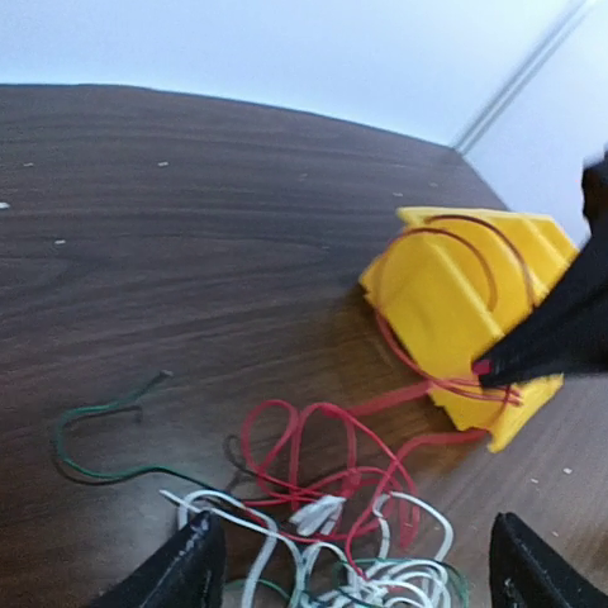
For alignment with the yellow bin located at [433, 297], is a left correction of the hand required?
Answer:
Nope.
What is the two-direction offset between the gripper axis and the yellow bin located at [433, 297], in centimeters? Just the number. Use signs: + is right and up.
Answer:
(5.4, -2.3)
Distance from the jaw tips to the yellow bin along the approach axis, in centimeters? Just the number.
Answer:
21.4
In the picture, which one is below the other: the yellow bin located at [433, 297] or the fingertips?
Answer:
The fingertips.
